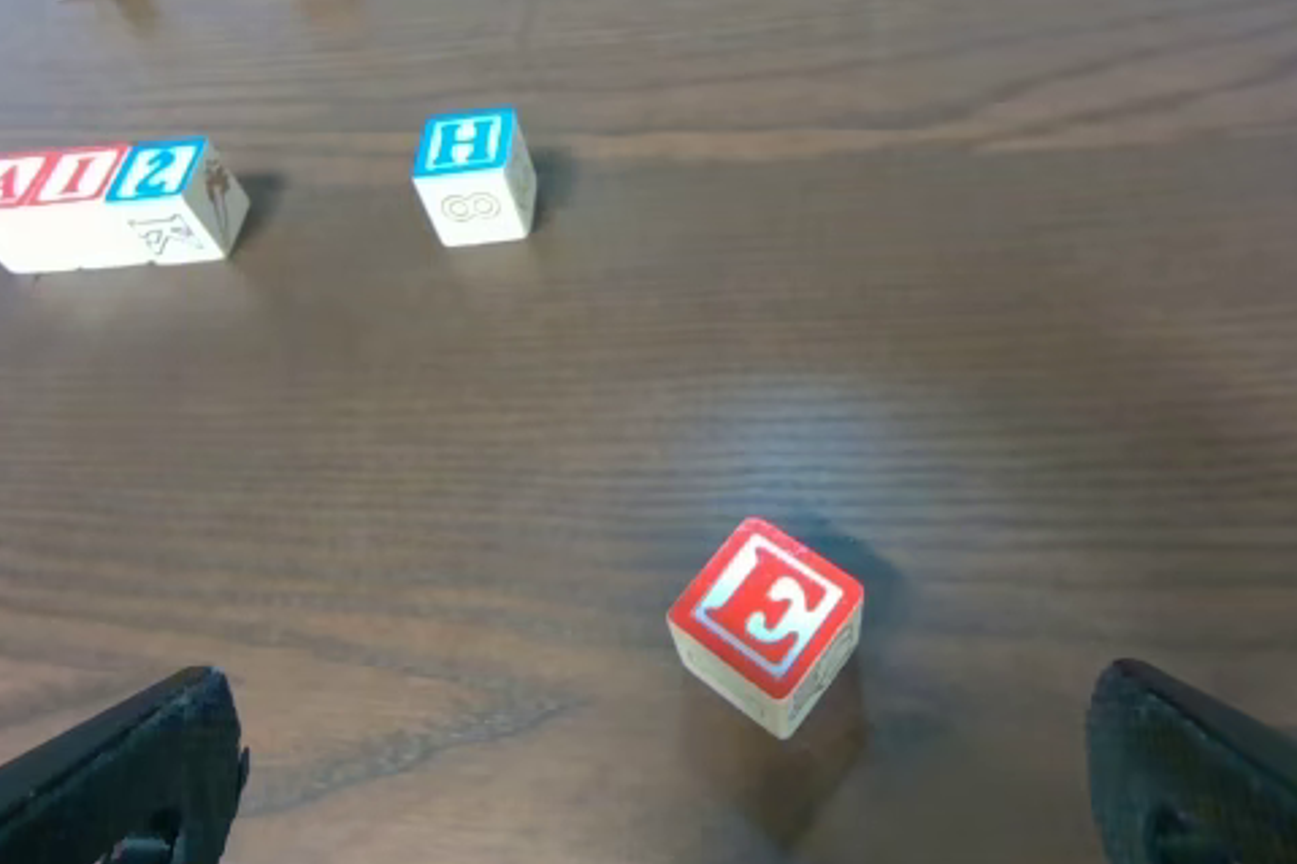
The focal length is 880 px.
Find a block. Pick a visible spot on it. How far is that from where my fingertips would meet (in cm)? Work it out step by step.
Where the fingertips would meet: pixel (647, 736), depth: about 9.5 cm
Block: pixel (475, 177), depth: about 27.1 cm
Ahead = object depth - fingertip depth = 27.1 - 9.5 = 17.6 cm
Right of the fingertips: about -5.4 cm
Down from the fingertips: about -10.8 cm
Straight-line distance = sqrt(ahead^2 + right^2 + down^2) = sqrt(17.6^2 + (-5.4)^2 + (-10.8)^2) = 21.3 cm
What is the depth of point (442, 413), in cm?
25.8
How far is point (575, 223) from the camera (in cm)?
29.4
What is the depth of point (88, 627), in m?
0.23
